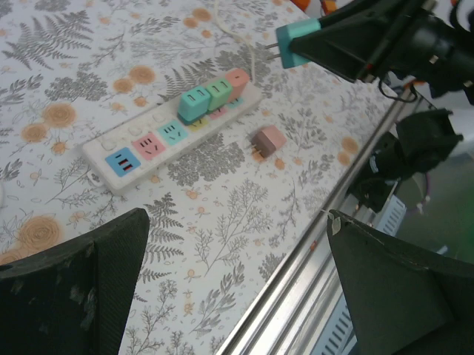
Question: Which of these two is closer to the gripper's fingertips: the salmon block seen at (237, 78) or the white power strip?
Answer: The white power strip.

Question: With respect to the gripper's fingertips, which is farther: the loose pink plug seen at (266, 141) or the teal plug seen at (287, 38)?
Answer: The loose pink plug.

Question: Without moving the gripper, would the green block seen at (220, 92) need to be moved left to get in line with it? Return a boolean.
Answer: False

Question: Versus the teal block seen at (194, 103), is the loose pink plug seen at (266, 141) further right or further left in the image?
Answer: Right.

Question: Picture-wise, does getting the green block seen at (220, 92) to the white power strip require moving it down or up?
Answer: Down.

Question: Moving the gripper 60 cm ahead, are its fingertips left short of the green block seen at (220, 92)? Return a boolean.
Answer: False

